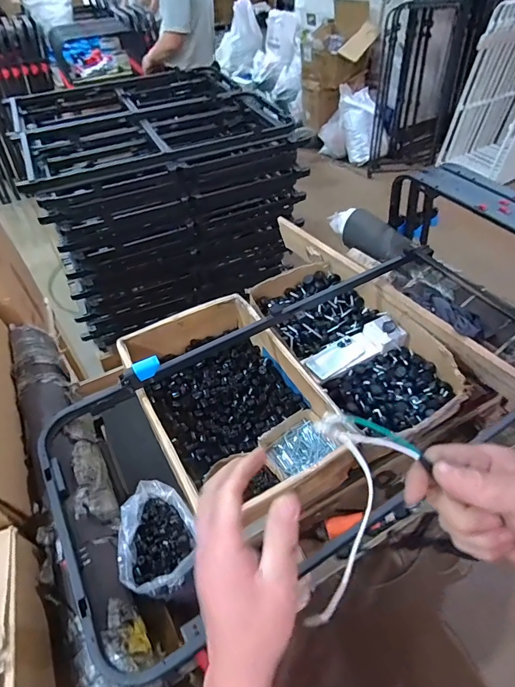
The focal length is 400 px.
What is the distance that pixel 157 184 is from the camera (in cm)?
149.9

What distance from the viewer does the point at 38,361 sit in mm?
927

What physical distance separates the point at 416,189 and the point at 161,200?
0.919 metres

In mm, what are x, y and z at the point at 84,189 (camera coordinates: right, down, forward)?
(-606, -540, 1408)

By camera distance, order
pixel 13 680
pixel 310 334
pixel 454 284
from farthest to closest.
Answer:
pixel 310 334, pixel 454 284, pixel 13 680

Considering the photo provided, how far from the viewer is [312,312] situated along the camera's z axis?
1.161m

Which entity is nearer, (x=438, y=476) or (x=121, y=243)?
(x=438, y=476)

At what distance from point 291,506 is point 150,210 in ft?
4.822

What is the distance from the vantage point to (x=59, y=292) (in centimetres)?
233.1

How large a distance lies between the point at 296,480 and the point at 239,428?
24.4 cm

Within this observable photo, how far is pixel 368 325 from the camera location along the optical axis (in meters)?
1.083

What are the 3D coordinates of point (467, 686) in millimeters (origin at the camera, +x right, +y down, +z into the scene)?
(611, 998, 1172)

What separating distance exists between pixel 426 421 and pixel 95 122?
1.803 meters

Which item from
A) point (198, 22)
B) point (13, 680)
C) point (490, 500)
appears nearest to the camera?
point (490, 500)

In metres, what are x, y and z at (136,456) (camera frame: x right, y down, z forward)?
(-0.303, 0.284, 1.009)

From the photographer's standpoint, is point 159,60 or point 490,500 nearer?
point 490,500

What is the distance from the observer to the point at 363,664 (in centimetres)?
120.2

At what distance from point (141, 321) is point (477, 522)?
1887mm

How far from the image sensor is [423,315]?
100.6 cm

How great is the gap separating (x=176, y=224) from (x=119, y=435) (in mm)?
931

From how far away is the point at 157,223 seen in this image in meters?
1.606

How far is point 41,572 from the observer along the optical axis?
0.640m
